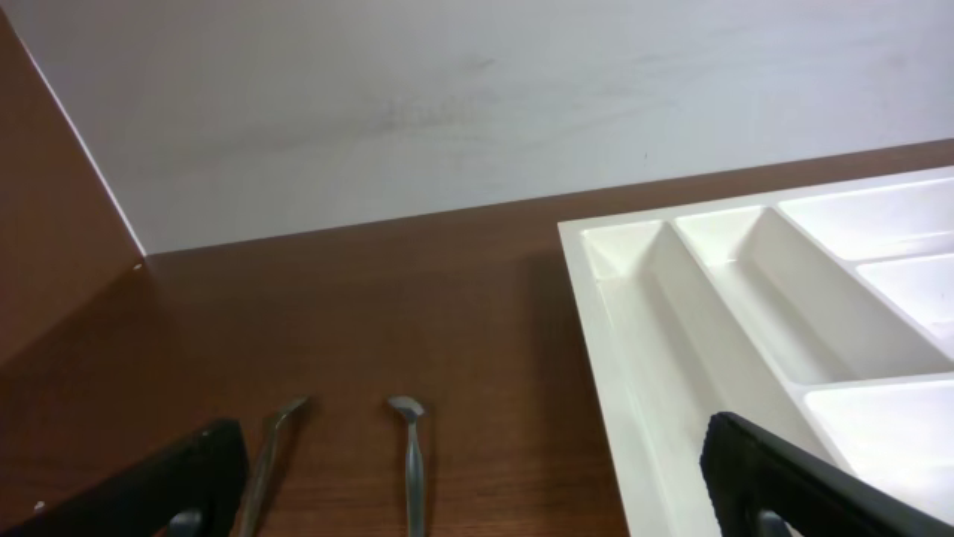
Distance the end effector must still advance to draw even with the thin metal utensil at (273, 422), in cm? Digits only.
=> 18.9
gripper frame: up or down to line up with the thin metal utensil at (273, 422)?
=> down
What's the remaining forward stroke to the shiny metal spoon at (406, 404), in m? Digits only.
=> 0.188
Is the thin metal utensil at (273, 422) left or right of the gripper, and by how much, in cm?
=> left 14.6
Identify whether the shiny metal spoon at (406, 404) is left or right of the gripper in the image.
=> left
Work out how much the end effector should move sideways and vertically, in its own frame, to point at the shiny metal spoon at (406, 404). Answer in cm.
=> left 5.0; down 15.8
